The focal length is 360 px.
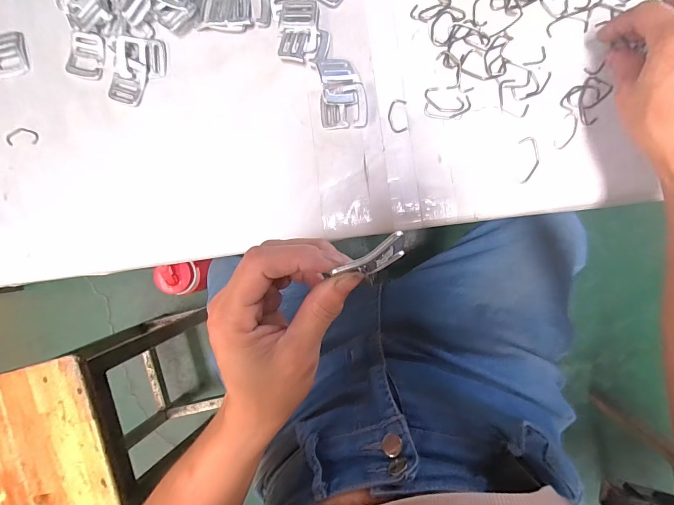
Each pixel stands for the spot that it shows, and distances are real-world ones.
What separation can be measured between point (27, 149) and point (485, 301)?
0.56 metres

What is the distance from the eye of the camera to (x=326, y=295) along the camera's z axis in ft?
0.60

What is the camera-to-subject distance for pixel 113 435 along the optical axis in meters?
0.58

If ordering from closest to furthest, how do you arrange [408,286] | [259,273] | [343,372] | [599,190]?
1. [259,273]
2. [599,190]
3. [343,372]
4. [408,286]

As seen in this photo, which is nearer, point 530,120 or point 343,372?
point 530,120

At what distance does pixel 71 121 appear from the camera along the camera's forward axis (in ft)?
1.27

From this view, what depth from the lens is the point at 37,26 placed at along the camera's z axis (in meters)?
0.40

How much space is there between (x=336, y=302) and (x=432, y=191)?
182 millimetres

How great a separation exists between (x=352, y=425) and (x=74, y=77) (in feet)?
1.49

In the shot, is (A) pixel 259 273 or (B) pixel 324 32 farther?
(B) pixel 324 32

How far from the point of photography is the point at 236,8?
1.122 feet

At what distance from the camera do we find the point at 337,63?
0.33 meters

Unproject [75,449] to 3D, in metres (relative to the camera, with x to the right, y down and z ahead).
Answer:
(-0.417, 0.314, 0.568)

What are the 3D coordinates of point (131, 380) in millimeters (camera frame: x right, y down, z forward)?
(-744, 464, 1292)

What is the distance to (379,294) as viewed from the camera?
47.0 cm

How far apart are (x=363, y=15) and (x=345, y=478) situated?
0.41m

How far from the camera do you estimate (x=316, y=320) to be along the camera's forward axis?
186 mm

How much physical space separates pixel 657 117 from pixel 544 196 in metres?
0.10

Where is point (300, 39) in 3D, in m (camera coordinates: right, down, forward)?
(-0.034, -0.199, 0.333)

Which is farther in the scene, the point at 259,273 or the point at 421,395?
the point at 421,395

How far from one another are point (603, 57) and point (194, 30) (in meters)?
0.38

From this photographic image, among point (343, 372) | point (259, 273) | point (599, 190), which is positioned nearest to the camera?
point (259, 273)

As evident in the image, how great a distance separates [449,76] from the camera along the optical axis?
0.32 metres
